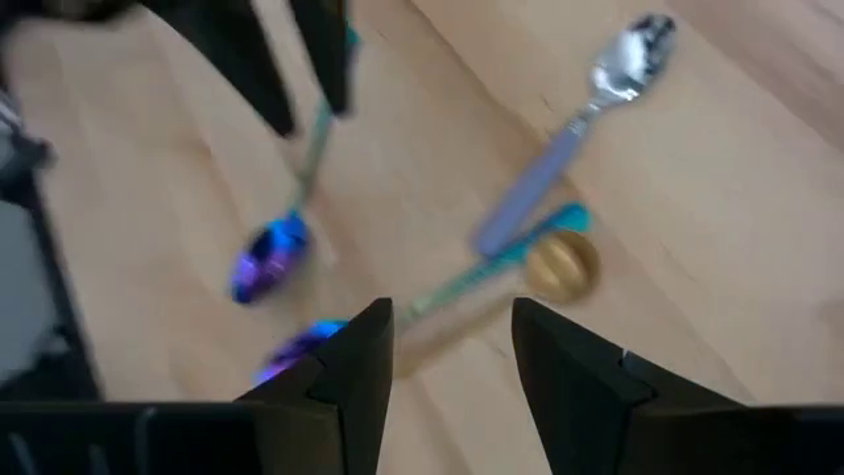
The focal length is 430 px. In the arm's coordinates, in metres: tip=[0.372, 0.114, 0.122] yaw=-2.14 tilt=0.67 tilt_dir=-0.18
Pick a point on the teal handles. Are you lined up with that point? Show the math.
Teal handles: at (474, 277)
Spot straight below the gripper: (508, 334)
Offset right in the picture ≈ -0.018 m
Offset up in the picture ≈ 0.031 m
Picture right, in the arm's axes = (cos(yaw), sin(yaw)) = (cos(-2.14), sin(-2.14)) = (-0.539, -0.842)
Picture up, in the arm's axes = (-sin(yaw), cos(yaw)) = (0.842, -0.539)
Move = offset right * picture right + offset up * picture up = -0.018 * (-0.539, -0.842) + 0.031 * (0.842, -0.539) = (0.036, -0.002) m
New position = tip + move = (0.372, 0.114) + (0.036, -0.002) = (0.408, 0.112) m
Distance to move = sqrt(0.036^2 + (-0.002)^2) = 0.036 m
Lined up (within 0.02 m)? 0.036 >= 0.02, so no
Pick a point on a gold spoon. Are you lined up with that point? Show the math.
Gold spoon: at (562, 261)
Spot straight below the gripper: (508, 334)
Offset right in the picture ≈ 0.030 m
Offset up in the picture ≈ 0.035 m
Picture right, in the arm's axes = (cos(yaw), sin(yaw)) = (cos(-2.14), sin(-2.14)) = (-0.539, -0.842)
Picture up, in the arm's axes = (-sin(yaw), cos(yaw)) = (0.842, -0.539)
Move = offset right * picture right + offset up * picture up = 0.030 * (-0.539, -0.842) + 0.035 * (0.842, -0.539) = (0.013, -0.044) m
New position = tip + move = (0.372, 0.114) + (0.013, -0.044) = (0.385, 0.070) m
Distance to move = sqrt(0.013^2 + (-0.044)^2) = 0.046 m
Lined up (within 0.02 m)? 0.046 >= 0.02, so no
